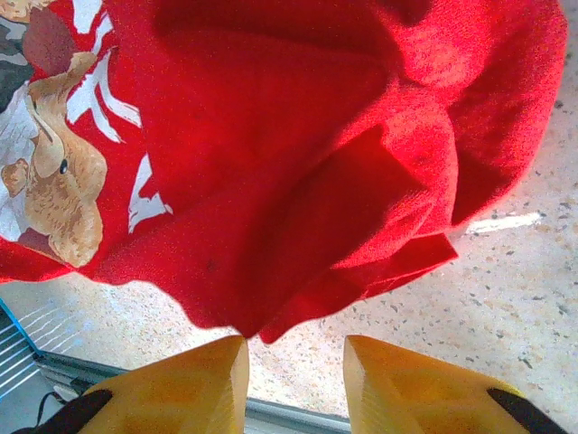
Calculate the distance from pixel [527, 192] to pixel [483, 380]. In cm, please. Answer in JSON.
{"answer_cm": 7.4}
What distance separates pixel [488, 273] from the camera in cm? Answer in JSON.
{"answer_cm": 13.3}
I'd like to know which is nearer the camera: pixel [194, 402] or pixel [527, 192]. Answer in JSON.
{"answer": "pixel [194, 402]"}
